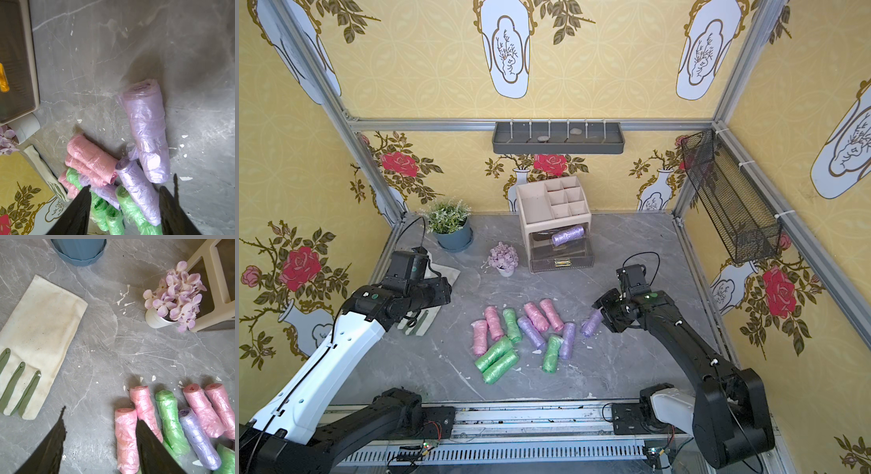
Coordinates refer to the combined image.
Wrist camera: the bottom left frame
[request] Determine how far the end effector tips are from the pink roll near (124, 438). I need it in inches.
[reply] Around 7.0 inches
